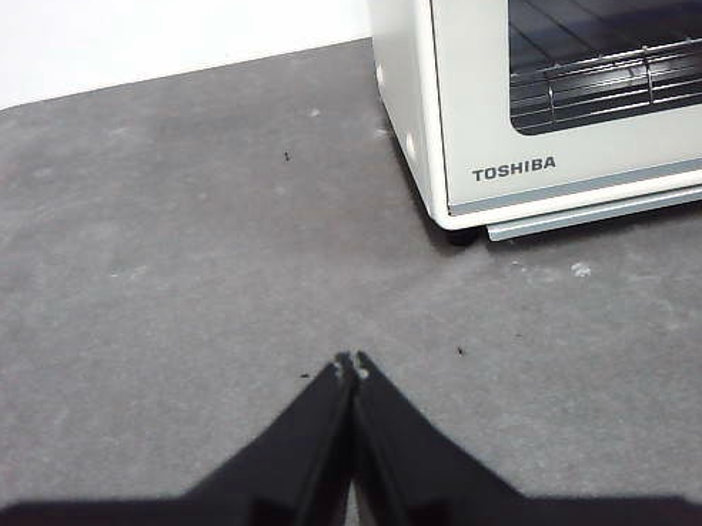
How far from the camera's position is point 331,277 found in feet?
1.181

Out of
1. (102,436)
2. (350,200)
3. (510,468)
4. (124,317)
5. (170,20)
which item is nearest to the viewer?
(510,468)

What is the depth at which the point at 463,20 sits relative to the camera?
27.6 cm

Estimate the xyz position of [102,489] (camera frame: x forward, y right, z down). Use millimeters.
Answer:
(268, -101, 92)

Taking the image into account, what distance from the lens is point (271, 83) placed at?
0.637 metres

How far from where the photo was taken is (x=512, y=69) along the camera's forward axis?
0.291 m

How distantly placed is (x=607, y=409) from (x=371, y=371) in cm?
17.2

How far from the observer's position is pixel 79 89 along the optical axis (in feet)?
2.285

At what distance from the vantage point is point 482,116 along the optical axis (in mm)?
303

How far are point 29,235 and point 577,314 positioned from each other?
1.202ft

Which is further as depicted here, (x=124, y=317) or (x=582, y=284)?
(x=124, y=317)

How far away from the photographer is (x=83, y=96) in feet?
2.294

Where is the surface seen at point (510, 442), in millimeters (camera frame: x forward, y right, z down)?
(254, 61, 69)

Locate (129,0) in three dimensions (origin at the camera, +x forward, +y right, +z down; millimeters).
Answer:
(652, -225, -267)

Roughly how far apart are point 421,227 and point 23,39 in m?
0.512

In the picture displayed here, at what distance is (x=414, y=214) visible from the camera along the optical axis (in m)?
0.399

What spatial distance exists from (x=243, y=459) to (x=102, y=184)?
464 mm

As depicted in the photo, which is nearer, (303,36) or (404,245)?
(404,245)

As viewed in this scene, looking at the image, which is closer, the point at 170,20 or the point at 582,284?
the point at 582,284

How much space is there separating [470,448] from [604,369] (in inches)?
2.72

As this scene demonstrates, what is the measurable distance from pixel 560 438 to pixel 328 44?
0.558 meters

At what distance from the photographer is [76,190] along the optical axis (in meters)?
0.504

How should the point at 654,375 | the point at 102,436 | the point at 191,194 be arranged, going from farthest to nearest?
1. the point at 191,194
2. the point at 102,436
3. the point at 654,375
